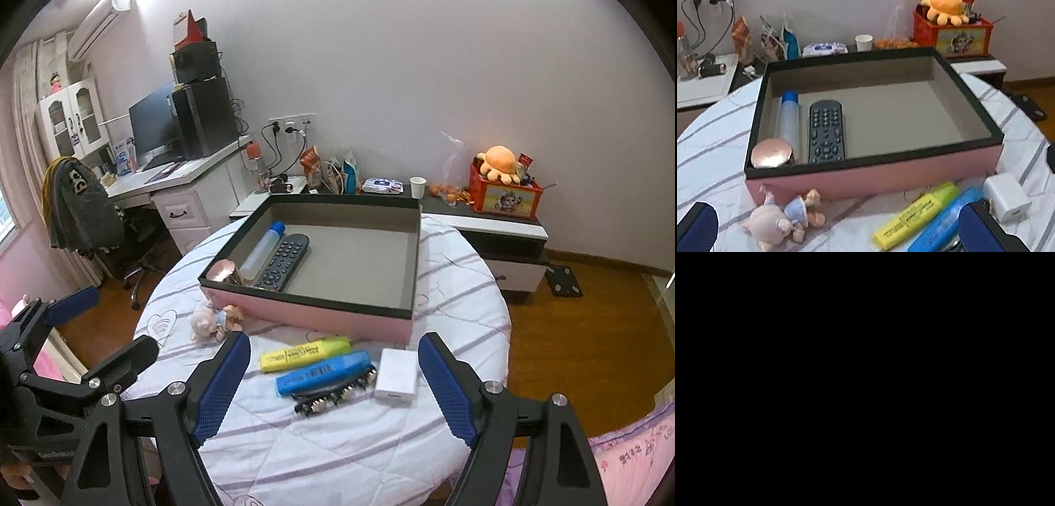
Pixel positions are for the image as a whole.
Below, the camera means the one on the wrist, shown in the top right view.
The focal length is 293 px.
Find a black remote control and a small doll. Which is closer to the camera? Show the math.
Black remote control: at (826, 132), depth: about 36.6 cm
Small doll: at (786, 222), depth: about 25.0 cm
Comparison: 25.0 < 36.6
Closer: small doll
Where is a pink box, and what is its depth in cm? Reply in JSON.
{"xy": [876, 178], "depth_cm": 29.1}
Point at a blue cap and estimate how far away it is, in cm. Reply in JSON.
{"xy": [789, 98], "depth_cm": 42.1}
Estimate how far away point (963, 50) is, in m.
1.179
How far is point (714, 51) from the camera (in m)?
1.248
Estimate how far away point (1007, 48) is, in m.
1.447
